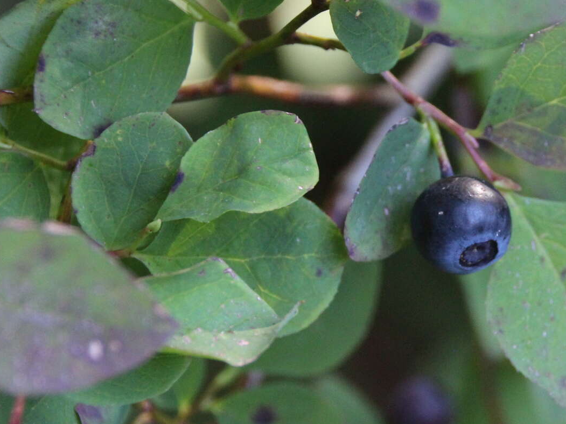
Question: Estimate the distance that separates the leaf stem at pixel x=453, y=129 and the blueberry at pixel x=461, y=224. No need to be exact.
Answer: 1 centimeter

